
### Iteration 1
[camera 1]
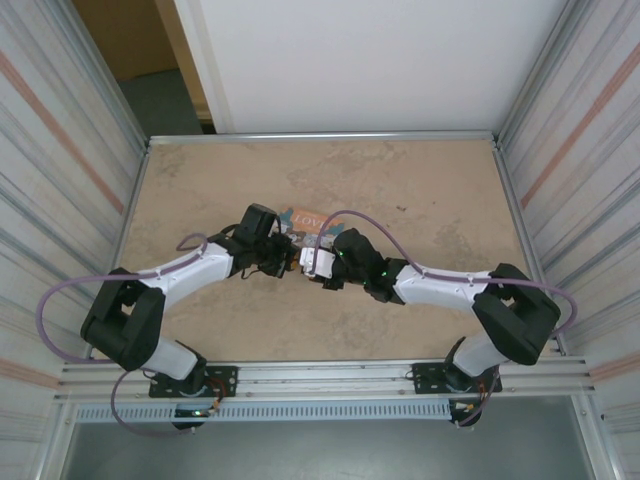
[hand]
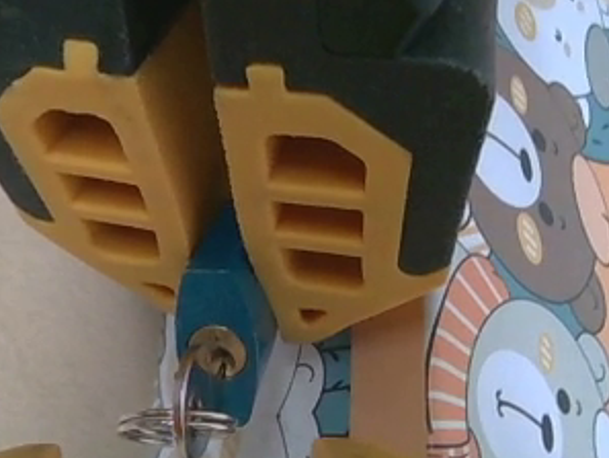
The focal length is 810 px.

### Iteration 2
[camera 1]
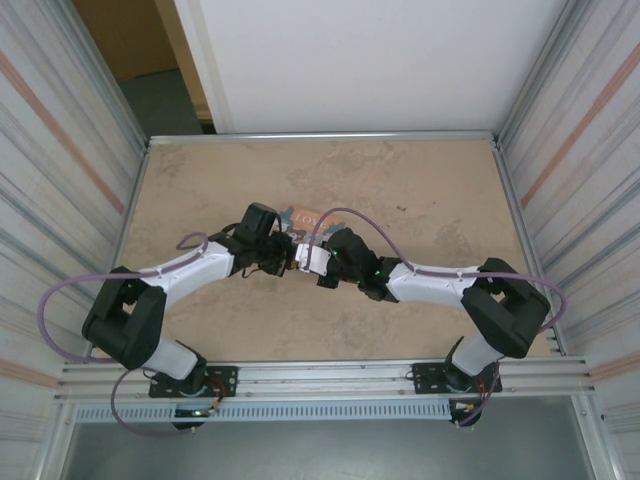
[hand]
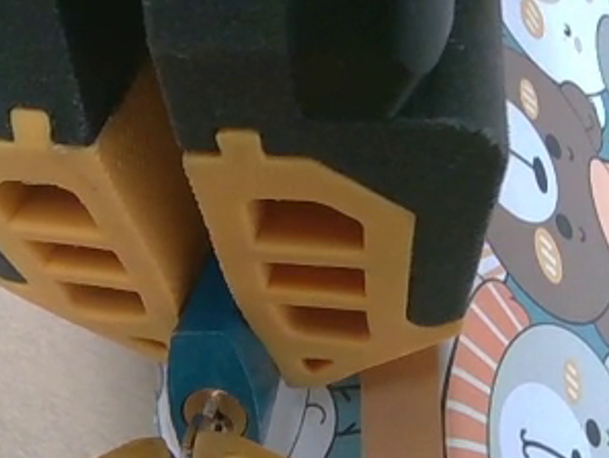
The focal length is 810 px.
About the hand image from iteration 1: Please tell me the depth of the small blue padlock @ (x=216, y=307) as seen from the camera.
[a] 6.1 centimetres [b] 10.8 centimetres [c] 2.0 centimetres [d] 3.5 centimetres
[b]

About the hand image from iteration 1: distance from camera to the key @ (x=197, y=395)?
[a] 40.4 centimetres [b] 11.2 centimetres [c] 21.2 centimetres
[b]

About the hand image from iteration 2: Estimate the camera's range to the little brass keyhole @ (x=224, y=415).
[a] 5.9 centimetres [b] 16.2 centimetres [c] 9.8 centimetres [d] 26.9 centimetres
[c]

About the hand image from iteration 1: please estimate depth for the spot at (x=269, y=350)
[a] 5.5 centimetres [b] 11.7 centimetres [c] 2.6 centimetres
[b]

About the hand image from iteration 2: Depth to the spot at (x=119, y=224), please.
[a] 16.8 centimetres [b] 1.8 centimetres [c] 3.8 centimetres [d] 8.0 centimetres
[d]

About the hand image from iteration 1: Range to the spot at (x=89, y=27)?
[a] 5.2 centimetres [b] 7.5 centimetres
[b]

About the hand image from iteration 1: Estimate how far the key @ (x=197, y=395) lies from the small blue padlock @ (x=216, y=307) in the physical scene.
1.4 centimetres

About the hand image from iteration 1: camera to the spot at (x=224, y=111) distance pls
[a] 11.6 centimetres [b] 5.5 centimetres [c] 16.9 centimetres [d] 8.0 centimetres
[d]

